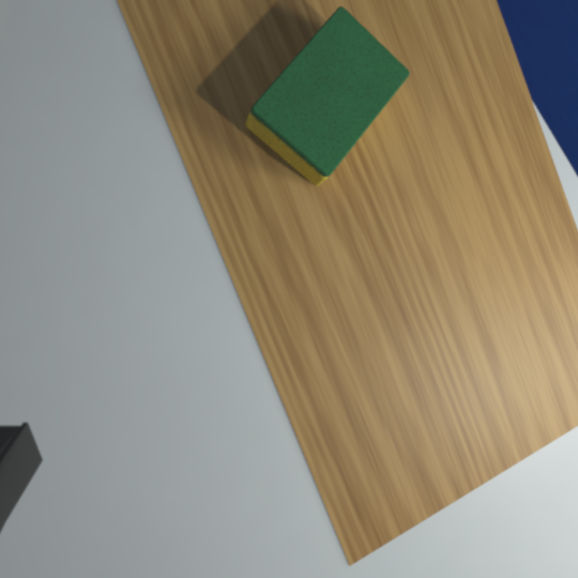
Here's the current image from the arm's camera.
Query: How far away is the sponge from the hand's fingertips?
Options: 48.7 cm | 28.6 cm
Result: 28.6 cm
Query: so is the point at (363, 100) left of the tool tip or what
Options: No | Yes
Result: No
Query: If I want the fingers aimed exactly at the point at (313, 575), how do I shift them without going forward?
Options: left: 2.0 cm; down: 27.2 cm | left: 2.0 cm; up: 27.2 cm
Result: left: 2.0 cm; down: 27.2 cm
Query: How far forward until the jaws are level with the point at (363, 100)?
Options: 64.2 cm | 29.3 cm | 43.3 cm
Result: 29.3 cm
